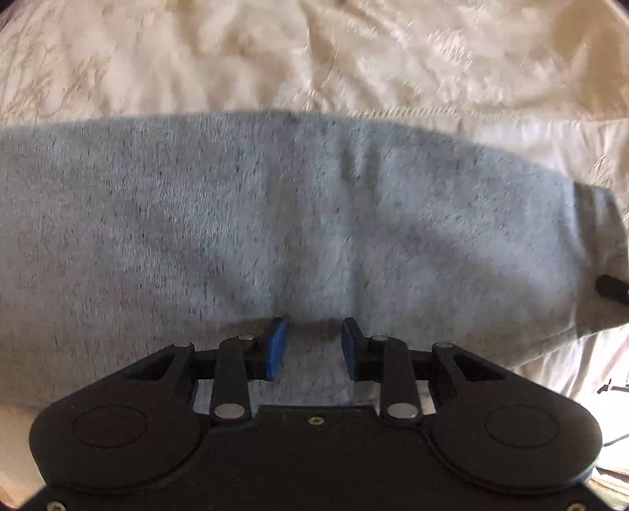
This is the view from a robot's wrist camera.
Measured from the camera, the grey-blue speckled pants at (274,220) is 0.149m away.
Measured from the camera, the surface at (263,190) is 0.148m away.
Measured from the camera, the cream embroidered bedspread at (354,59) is 0.155m away.
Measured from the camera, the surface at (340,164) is 0.151m away.
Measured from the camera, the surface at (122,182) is 0.137m away.
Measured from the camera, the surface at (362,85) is 0.154m away.
